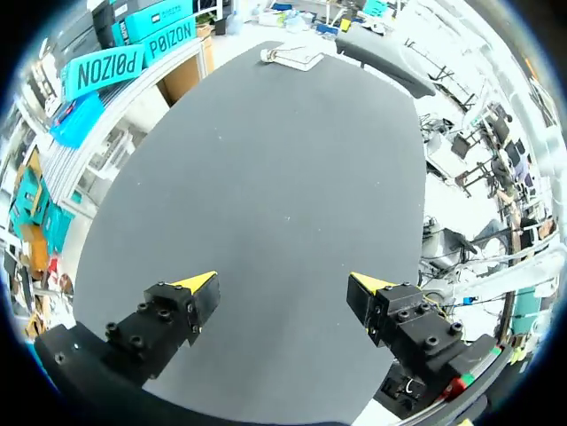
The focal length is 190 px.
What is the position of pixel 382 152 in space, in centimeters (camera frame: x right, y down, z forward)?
(24.8, -14.8, 40.6)

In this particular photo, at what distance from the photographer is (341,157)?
380mm

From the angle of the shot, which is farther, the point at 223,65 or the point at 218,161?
the point at 223,65

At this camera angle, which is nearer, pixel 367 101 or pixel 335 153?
pixel 335 153

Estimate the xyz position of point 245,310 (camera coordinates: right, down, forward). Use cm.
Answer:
(-5.8, 15.4, 26.2)

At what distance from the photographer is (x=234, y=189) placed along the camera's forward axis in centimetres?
32.6

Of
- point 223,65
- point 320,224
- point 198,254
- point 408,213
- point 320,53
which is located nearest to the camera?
point 198,254

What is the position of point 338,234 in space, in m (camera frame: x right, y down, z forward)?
(0.099, 0.041, 0.322)

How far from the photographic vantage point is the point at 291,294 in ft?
0.92

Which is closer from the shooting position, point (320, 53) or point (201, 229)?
point (201, 229)

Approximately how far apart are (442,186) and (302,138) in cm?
195.9

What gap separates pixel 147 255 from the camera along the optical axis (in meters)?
0.27

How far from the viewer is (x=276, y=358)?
23.7 cm

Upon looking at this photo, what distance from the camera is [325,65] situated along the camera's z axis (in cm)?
53.2

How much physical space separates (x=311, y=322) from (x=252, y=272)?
12.8 cm

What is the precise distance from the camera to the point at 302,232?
315 millimetres

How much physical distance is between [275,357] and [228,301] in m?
0.12

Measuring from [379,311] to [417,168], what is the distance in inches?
19.60

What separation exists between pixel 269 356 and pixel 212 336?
0.322ft

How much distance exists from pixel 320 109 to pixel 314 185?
22.9 centimetres

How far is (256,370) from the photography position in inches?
8.85

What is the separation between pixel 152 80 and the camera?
1.678 ft

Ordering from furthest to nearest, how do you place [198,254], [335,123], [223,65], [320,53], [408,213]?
[320,53]
[223,65]
[335,123]
[408,213]
[198,254]
